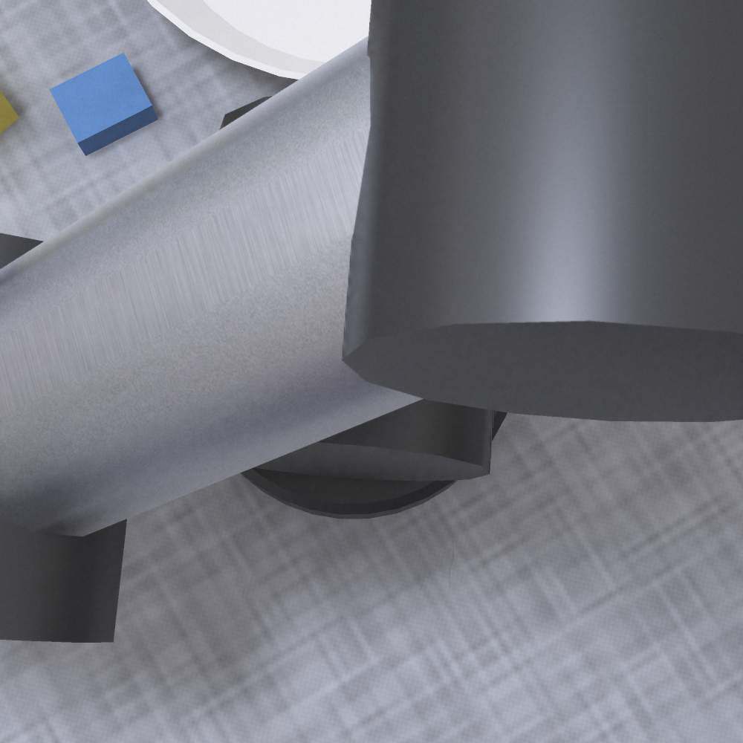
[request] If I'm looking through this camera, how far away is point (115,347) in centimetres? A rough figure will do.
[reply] 31
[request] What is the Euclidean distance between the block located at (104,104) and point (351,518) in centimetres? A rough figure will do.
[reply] 21
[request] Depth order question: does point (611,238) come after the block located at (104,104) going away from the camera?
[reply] no
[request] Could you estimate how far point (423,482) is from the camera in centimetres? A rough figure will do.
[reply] 52
